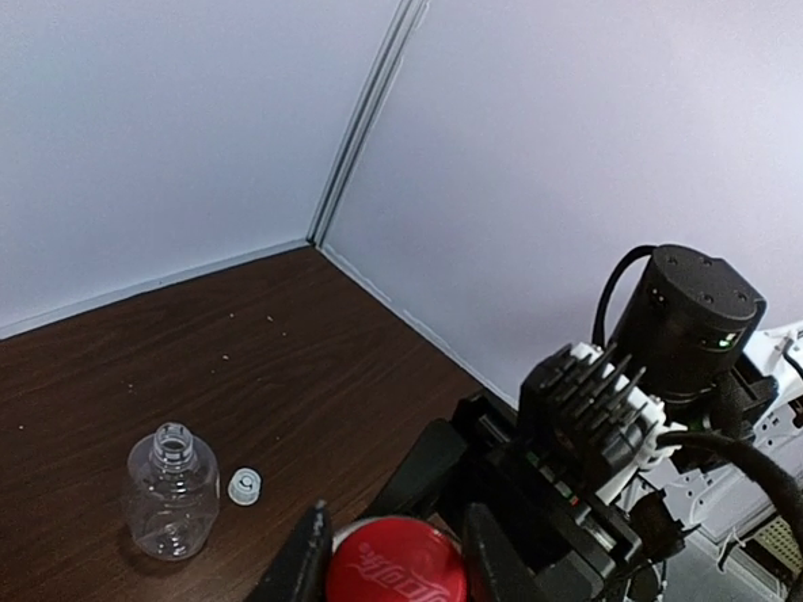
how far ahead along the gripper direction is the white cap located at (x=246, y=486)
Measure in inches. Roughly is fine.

9 inches

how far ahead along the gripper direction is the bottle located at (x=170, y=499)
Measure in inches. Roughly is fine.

5 inches

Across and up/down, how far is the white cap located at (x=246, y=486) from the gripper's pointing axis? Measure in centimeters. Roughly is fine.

left 15 centimeters, down 27 centimeters

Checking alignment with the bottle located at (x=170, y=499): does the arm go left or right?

left

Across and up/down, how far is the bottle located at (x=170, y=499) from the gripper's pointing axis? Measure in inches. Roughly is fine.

left 6 inches, down 6 inches

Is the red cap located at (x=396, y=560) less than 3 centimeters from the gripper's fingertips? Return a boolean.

true

